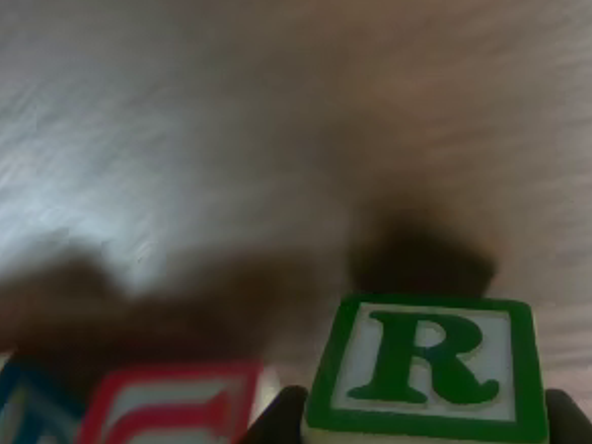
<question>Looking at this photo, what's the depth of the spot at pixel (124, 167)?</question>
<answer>About 0.096 m</answer>
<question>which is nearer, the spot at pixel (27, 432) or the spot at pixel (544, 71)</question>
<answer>The spot at pixel (544, 71)</answer>
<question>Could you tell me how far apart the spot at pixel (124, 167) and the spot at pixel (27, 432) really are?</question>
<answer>About 0.055 m</answer>
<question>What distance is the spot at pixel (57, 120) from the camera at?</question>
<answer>About 0.093 m</answer>
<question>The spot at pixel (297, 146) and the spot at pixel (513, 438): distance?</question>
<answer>About 0.046 m</answer>
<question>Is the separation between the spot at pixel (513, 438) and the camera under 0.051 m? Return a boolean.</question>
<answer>False</answer>
